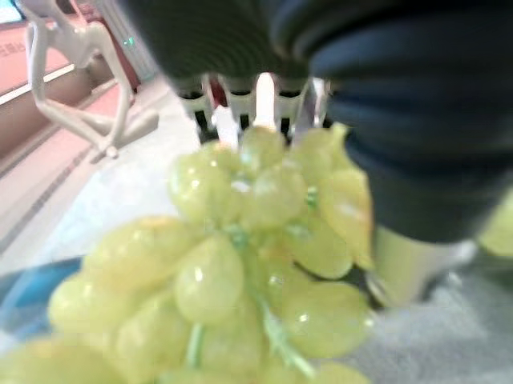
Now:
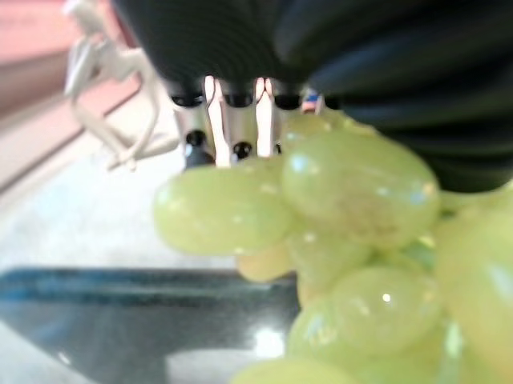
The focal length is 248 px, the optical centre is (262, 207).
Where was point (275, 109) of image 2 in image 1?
on the gripper
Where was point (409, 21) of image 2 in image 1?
on the gripper
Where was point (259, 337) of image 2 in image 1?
hidden
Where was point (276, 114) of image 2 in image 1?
on the gripper
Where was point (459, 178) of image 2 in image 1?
on the gripper
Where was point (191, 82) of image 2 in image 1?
on the gripper
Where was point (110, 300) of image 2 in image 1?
hidden
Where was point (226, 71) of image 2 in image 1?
on the gripper
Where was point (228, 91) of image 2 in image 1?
on the gripper
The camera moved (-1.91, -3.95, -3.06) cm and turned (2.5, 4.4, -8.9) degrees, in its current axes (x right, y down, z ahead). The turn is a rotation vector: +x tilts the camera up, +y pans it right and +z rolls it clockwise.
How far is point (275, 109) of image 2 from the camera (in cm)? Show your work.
Match in image 1: it moves with the camera, so can't triangulate
Estimated depth ≈ 10.2 cm
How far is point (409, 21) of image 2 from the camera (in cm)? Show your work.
Match in image 1: it moves with the camera, so can't triangulate
Estimated depth ≈ 4.4 cm
